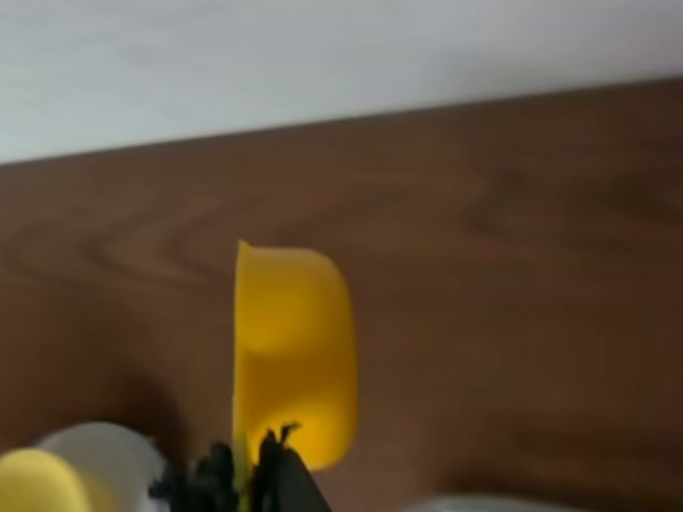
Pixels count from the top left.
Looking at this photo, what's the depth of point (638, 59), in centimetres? 42.6 centimetres.
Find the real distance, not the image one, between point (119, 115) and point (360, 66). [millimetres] 221 millimetres.
